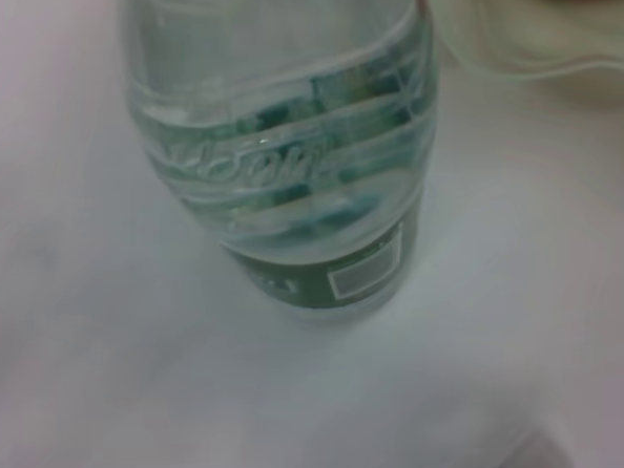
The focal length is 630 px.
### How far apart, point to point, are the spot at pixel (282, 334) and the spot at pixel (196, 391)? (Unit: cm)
3.4 cm

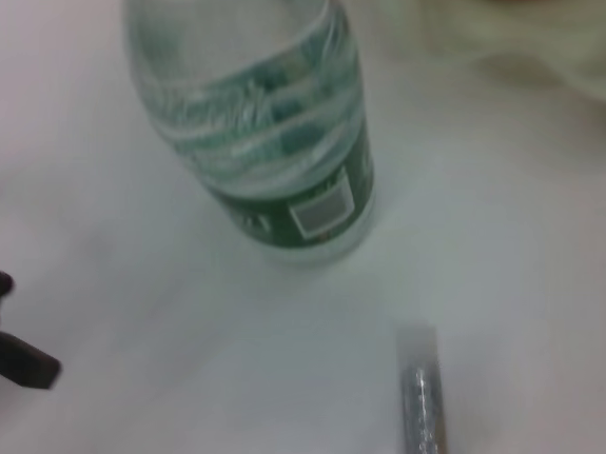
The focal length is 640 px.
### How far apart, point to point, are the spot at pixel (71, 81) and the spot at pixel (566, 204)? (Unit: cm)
23.0 cm

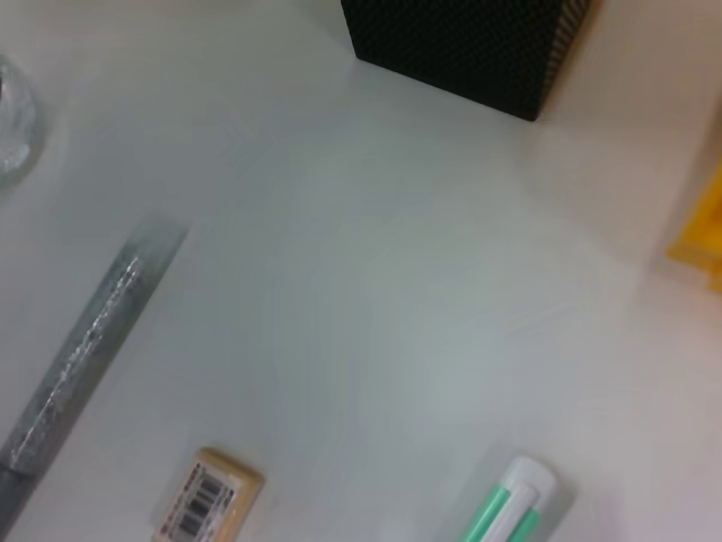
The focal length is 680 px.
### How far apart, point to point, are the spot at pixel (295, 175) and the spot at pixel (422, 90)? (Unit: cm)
5.6 cm

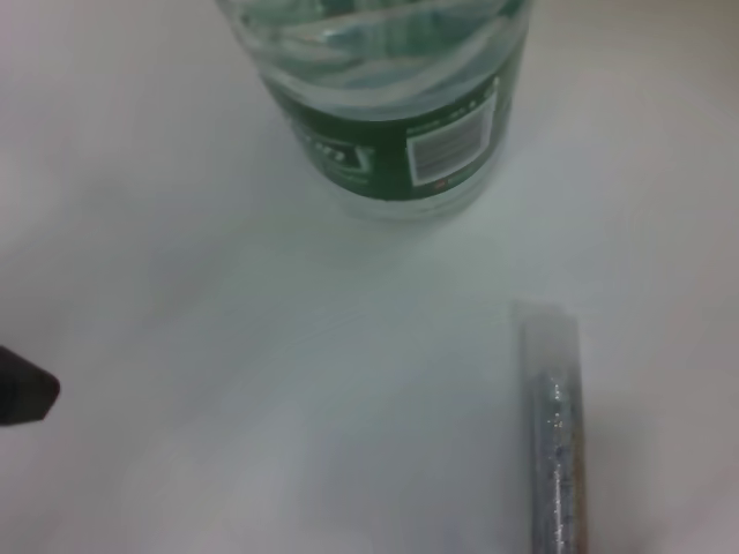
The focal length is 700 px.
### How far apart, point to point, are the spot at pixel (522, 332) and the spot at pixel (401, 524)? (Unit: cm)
6.2 cm

